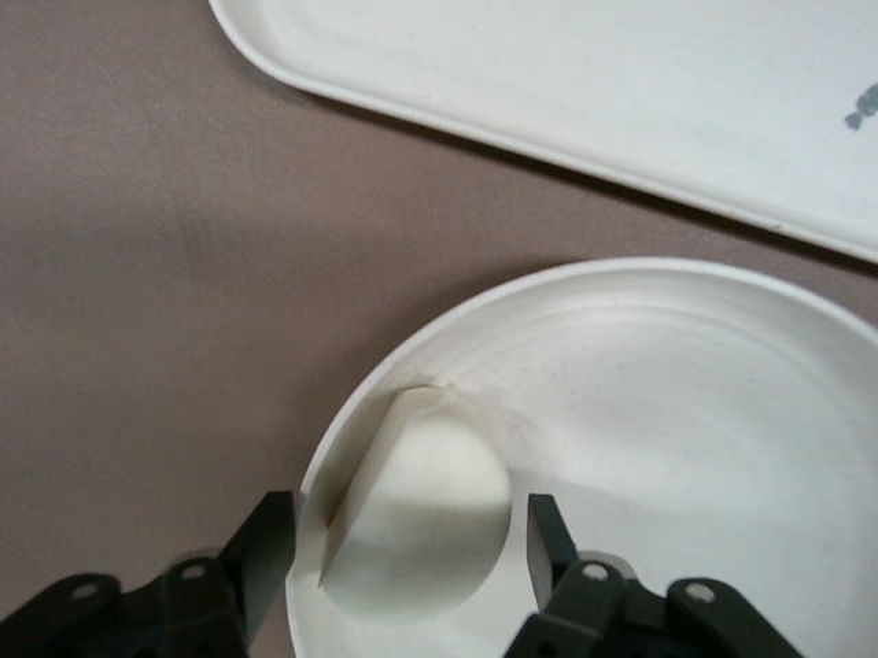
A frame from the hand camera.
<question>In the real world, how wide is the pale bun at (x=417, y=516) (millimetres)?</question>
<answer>Roughly 46 millimetres</answer>
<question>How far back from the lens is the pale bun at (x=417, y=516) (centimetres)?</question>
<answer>Roughly 13.6 centimetres</answer>
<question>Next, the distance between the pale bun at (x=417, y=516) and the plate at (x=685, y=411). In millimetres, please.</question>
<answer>Roughly 85 millimetres</answer>
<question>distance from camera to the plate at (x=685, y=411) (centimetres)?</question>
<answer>Roughly 15.8 centimetres</answer>
